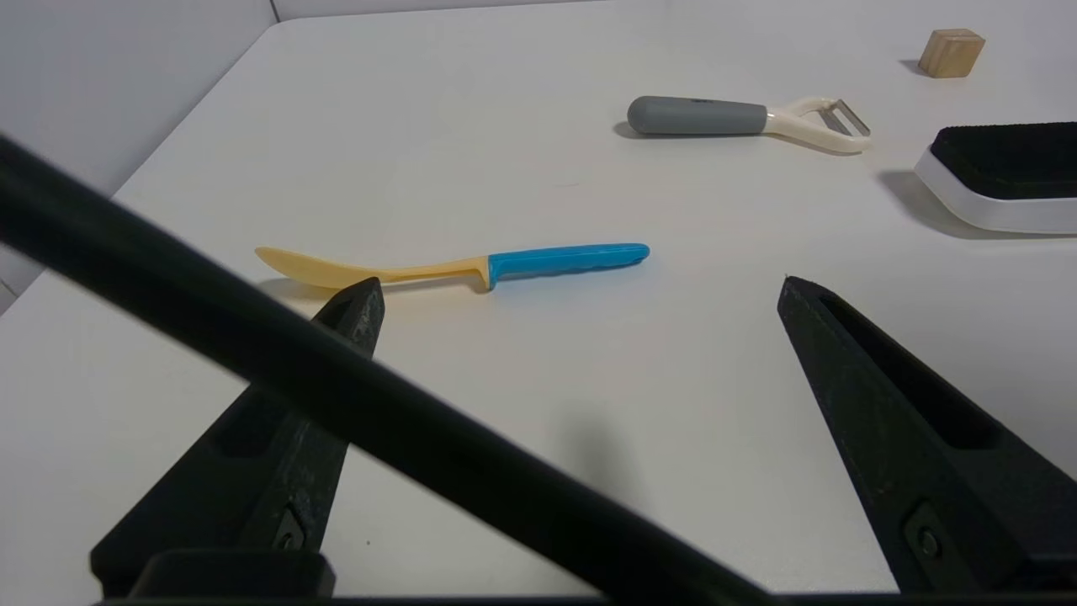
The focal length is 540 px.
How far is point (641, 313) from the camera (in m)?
0.24
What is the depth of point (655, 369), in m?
0.22
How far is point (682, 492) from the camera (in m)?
0.18
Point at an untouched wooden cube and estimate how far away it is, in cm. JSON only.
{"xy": [955, 45], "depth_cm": 37.2}
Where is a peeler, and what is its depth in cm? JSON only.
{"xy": [660, 114], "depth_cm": 33.3}
